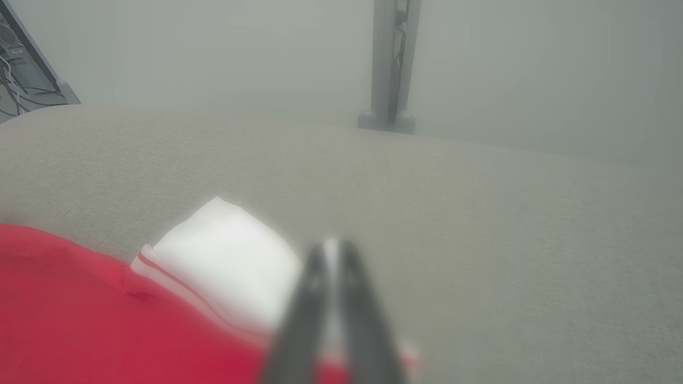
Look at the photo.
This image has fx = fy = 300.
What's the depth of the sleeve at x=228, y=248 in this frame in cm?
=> ~12.6 cm
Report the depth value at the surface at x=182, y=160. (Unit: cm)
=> ~29.7 cm
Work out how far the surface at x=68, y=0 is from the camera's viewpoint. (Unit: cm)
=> ~64.6 cm
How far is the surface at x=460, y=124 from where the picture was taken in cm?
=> ~60.1 cm
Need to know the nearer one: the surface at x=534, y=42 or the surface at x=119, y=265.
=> the surface at x=119, y=265
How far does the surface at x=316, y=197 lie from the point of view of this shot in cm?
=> ~25.1 cm
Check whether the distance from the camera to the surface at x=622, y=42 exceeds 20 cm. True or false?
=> true
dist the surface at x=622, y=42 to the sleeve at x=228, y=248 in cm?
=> ~59.6 cm
